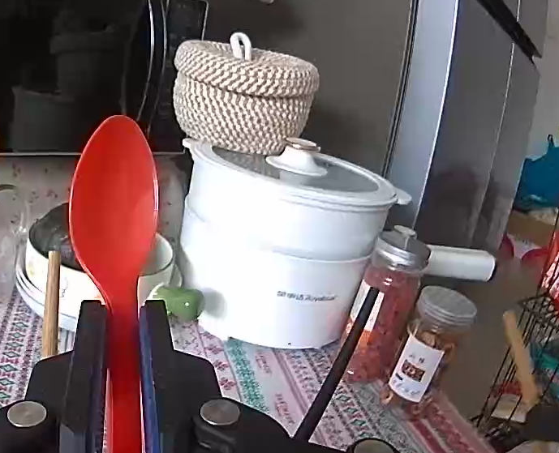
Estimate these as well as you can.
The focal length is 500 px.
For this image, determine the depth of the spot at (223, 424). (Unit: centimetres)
about 7.6 centimetres
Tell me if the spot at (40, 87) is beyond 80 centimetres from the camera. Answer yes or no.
no
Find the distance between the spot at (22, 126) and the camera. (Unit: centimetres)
about 56.0 centimetres
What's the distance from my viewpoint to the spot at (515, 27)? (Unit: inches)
about 40.5 inches
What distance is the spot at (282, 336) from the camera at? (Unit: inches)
about 20.3 inches
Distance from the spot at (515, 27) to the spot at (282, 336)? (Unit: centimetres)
about 95.7 centimetres
